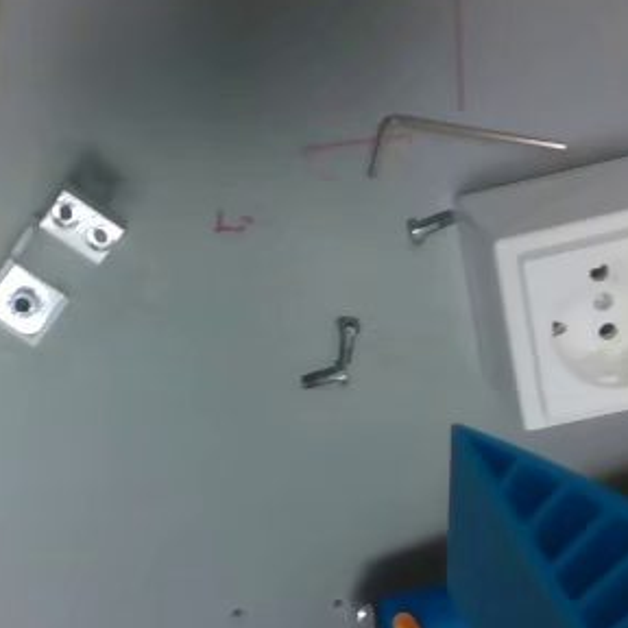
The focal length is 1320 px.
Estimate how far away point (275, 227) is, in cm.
41.5
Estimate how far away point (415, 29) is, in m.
0.39
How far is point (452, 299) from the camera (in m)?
0.43
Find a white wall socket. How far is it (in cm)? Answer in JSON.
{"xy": [596, 278], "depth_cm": 38.8}
